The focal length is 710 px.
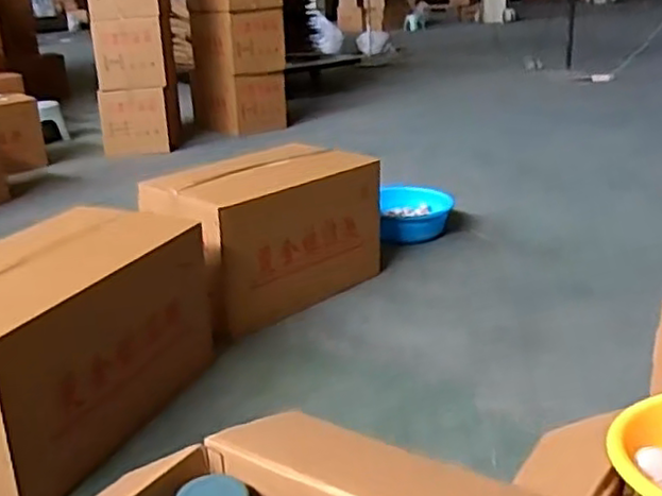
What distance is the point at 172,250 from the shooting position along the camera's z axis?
5.536ft

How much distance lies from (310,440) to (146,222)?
85.6 cm

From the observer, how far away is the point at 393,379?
70.24 inches

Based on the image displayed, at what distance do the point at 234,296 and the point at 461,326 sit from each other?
62.2 cm

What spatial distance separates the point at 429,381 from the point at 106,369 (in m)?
0.773

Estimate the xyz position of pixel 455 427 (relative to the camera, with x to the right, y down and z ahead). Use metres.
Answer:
(0.261, 0.379, 1.536)

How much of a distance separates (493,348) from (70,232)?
1.088 metres

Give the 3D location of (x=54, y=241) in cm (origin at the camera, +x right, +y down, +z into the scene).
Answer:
(-60.7, -1.4, 151.9)

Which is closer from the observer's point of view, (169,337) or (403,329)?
(169,337)

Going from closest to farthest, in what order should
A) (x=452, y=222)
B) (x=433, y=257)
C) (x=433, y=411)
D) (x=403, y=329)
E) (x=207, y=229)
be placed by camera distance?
1. (x=433, y=411)
2. (x=207, y=229)
3. (x=403, y=329)
4. (x=433, y=257)
5. (x=452, y=222)

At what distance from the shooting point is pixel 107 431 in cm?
151.9

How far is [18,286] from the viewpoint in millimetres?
1443

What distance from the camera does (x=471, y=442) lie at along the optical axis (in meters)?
1.487

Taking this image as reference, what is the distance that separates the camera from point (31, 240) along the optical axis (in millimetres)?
1486

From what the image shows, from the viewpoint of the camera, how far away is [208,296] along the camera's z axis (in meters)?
1.817

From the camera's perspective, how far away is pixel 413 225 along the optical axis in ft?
8.474

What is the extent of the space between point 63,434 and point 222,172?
0.980m

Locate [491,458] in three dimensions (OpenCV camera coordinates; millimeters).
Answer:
(317, 418, 1452)

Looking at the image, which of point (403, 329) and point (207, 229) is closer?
point (207, 229)

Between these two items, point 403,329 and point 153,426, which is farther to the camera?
point 403,329

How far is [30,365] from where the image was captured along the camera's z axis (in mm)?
1300

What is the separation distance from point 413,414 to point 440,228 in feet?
3.665

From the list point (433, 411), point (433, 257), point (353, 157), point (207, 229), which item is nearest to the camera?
point (433, 411)
